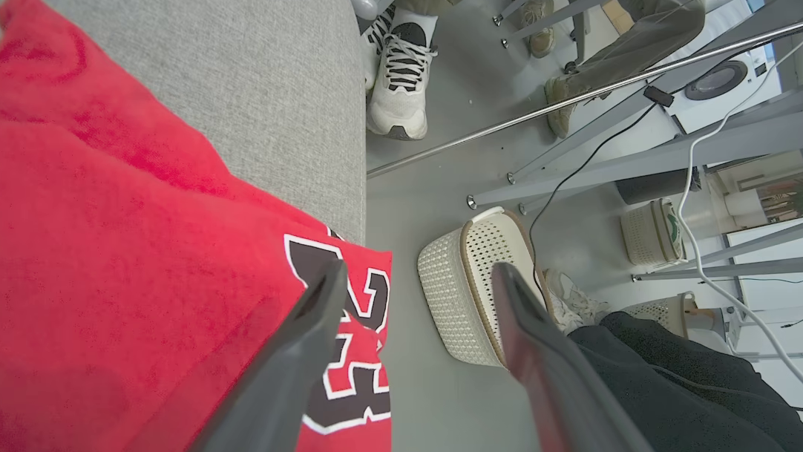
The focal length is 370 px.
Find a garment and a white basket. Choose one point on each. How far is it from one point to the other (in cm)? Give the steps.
Garment: at (124, 263), depth ≈ 10.7 cm
White basket: at (651, 221), depth ≈ 161.8 cm
Offset in the image plane ≈ 120.0 cm
Depth offset = 161.8 - 10.7 = 151.1 cm
Total distance = √(offset in the image plane² + depth offset²) = √(120.0² + 151.1²) = 193.0 cm
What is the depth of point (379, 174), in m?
0.739
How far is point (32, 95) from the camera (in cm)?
9.9
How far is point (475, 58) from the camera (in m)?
1.216
